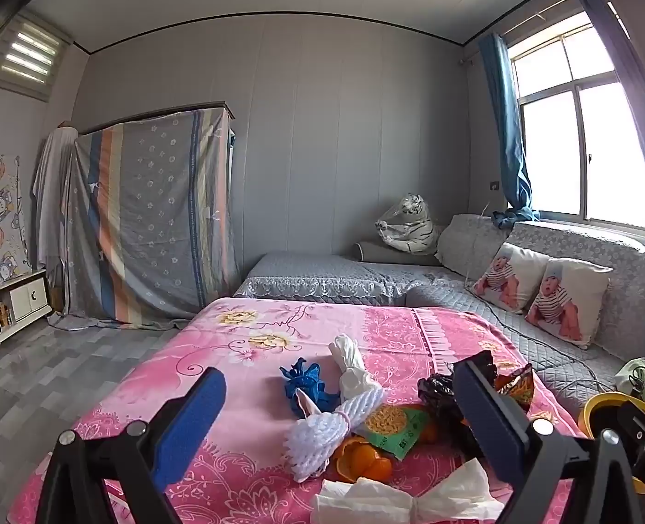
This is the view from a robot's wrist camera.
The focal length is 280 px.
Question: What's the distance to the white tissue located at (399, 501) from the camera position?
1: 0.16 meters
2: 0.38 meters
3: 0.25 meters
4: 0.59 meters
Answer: 1: 0.16 meters

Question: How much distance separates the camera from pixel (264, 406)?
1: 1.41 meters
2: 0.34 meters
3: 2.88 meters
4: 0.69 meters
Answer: 2: 0.34 meters

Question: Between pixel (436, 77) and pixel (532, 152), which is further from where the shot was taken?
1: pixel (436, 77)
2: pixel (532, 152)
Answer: 1: pixel (436, 77)

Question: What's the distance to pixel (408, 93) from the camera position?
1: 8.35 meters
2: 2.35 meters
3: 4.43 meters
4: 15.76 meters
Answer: 2: 2.35 meters

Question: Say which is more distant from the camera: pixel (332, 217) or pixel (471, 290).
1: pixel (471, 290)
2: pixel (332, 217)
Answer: 2: pixel (332, 217)

